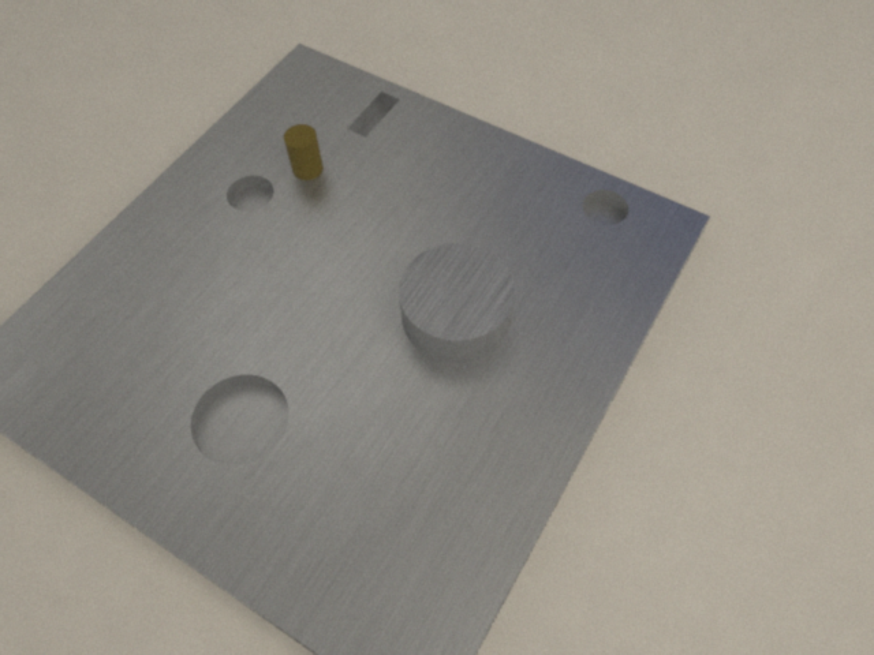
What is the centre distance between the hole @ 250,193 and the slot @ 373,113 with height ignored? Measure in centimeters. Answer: About 6.7 cm.
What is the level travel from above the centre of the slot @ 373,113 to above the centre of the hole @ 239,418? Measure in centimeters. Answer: About 15.2 cm.
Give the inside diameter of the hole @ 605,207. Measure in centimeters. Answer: About 1.9 cm.
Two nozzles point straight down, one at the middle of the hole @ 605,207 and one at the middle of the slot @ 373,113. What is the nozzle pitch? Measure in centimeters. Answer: About 11.1 cm.
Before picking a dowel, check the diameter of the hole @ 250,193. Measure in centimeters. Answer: About 2.0 cm.
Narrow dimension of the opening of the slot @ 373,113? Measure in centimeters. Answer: About 1.0 cm.
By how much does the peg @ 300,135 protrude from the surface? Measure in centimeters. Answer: About 1.9 cm.
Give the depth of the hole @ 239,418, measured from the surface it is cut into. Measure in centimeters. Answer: About 0.7 cm.
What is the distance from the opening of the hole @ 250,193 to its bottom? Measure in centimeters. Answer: About 0.7 cm.
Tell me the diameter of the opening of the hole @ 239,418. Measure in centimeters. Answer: About 3.4 cm.
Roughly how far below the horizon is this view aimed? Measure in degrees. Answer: About 60 degrees.
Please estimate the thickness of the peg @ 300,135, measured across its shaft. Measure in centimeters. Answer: About 1.3 cm.
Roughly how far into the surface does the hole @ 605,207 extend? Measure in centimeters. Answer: About 0.7 cm.
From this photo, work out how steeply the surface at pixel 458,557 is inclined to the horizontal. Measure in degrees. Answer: About 0 degrees.
